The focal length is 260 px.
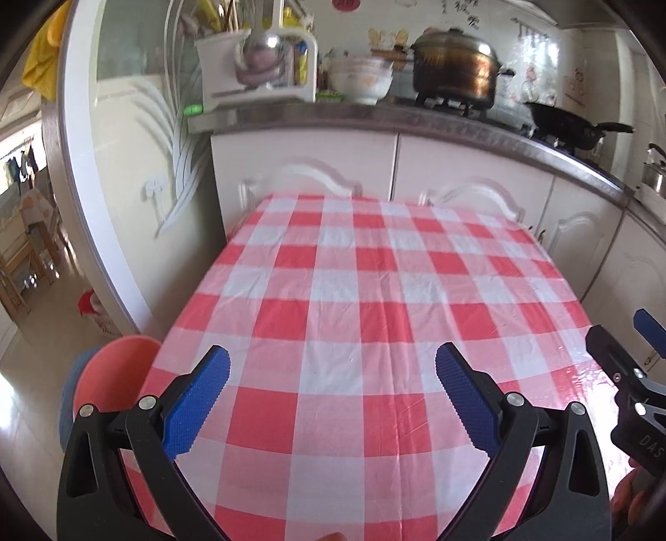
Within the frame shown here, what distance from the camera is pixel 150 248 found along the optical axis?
0.45 meters

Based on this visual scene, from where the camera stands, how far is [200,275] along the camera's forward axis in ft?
2.16

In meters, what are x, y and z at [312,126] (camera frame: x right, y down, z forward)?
(-0.043, -0.290, 0.439)

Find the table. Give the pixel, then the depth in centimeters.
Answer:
(354, 291), 30.4 centimeters

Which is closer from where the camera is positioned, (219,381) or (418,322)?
(219,381)

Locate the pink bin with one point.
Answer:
(114, 374)

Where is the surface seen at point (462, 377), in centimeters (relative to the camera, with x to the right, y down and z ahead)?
(4.9, 3.9, 8.4)

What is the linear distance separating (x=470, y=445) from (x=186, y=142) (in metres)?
0.73

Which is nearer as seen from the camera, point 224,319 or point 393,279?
point 224,319

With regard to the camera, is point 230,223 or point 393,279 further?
point 230,223

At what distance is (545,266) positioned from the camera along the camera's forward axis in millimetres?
359

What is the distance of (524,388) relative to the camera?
19.1 centimetres

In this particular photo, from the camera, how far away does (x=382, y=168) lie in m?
0.48

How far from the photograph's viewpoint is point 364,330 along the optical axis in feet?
0.85

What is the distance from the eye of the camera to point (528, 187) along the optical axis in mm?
449

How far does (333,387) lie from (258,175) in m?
0.47

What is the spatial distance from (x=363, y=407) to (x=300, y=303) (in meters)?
0.14

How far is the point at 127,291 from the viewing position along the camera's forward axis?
35.0 cm

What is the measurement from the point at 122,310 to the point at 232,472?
38.7cm
